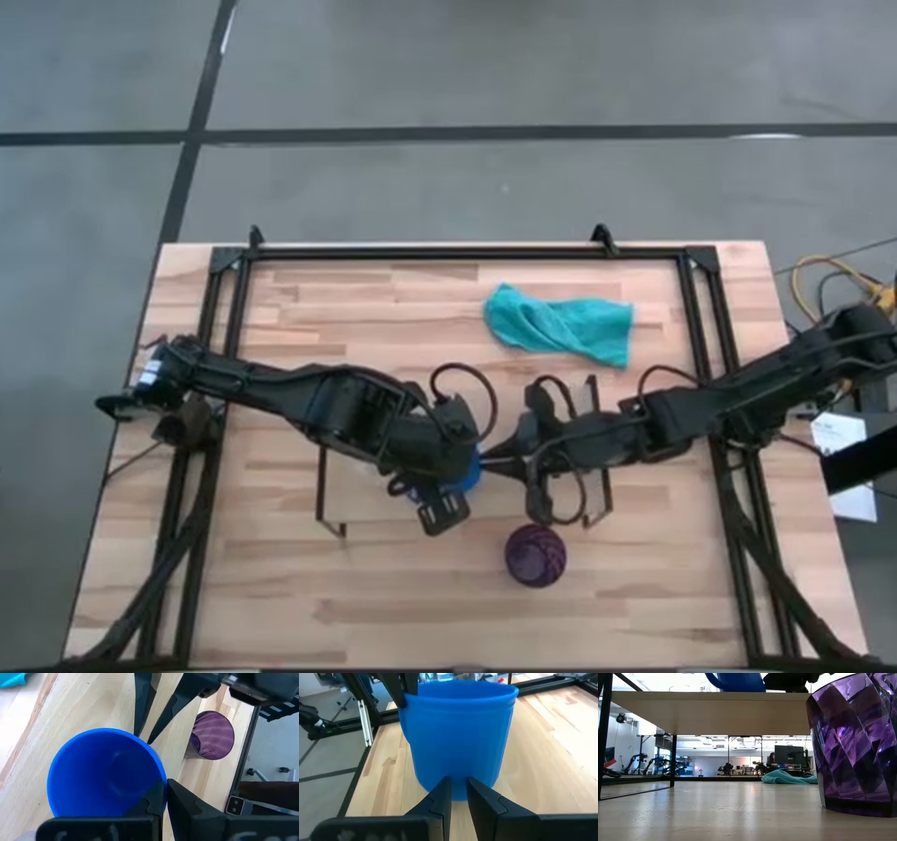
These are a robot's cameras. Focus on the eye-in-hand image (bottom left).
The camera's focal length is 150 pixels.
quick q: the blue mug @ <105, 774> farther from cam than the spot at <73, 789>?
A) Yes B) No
A)
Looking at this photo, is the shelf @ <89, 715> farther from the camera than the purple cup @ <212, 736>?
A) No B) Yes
A)
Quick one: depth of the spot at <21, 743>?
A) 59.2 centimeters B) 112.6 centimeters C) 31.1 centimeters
C)
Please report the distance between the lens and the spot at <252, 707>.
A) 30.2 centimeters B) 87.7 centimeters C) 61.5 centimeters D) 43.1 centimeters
D)
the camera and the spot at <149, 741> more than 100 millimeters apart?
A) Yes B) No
A)
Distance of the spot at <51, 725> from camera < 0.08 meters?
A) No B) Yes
A)
